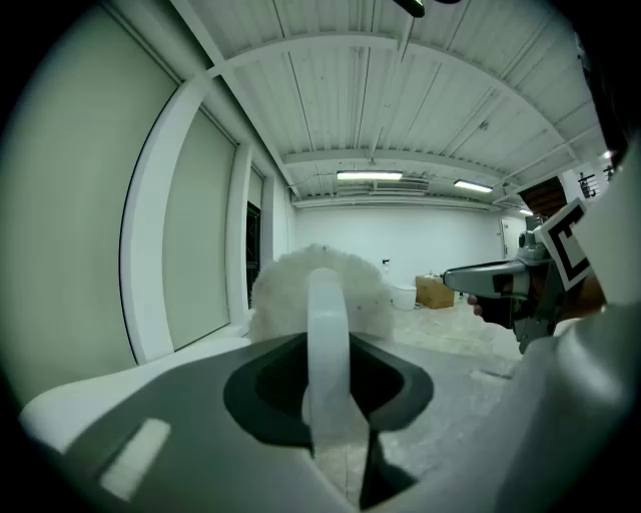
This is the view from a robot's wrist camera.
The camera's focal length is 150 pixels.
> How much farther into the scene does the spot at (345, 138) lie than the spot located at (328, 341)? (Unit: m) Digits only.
1.75
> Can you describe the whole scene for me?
This is a wide, fisheye view of a large white room with a beamed ceiling and tall pale panels along the left. A fluffy, pale object sits just beyond the gripper in the foreground, and a hand holding another device with a black-and-white square marker is on the right. A cardboard box and a white container rest on the floor near the far wall.
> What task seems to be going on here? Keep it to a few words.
Handling a fluffy, pale object with grippers
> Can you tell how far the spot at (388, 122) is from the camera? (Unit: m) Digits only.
1.46
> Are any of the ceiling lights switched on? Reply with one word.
Yes
